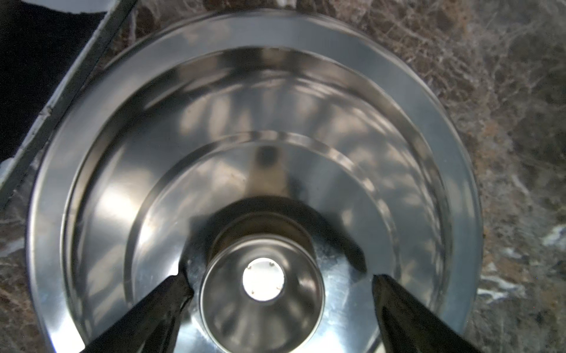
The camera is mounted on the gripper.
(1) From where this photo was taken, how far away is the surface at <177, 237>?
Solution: ~10.8 centimetres.
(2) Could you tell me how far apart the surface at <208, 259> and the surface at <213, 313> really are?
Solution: ~2.4 centimetres.
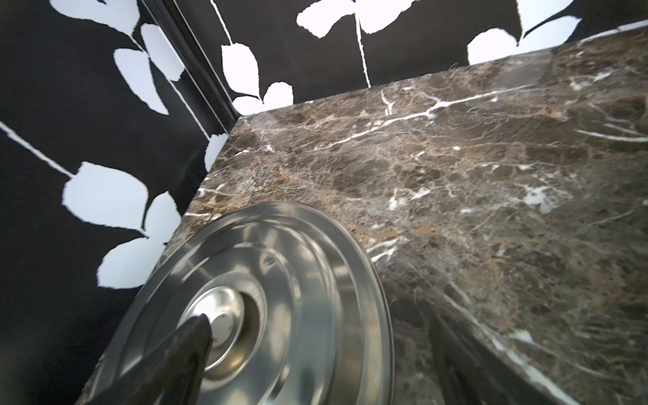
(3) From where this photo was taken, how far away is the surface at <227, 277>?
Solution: ~22.7 centimetres.
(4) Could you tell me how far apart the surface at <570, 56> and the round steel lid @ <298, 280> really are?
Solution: ~41.5 centimetres.
